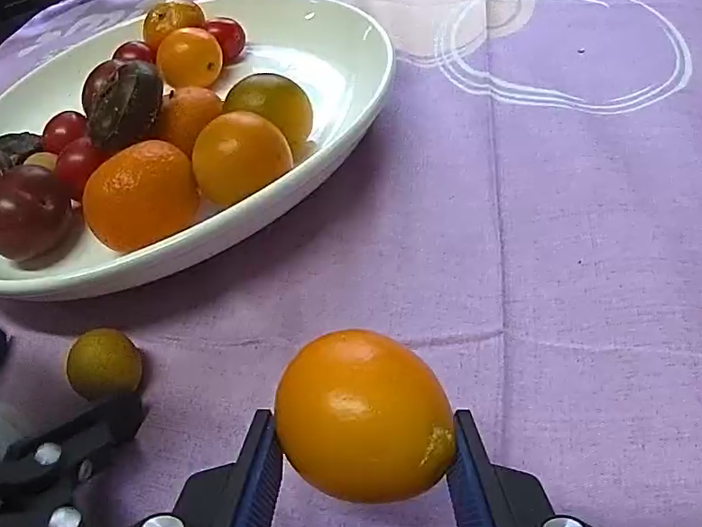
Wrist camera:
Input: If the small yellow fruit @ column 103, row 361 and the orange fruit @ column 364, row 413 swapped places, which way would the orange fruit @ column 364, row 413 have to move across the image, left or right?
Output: left
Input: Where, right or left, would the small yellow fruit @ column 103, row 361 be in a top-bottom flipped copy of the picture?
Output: left
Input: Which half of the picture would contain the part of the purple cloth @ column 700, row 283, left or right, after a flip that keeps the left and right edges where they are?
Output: right
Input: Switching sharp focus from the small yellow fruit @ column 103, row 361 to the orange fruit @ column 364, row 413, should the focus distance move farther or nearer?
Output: nearer
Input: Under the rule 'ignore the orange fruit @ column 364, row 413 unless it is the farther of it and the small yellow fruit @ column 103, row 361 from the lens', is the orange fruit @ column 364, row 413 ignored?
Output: yes
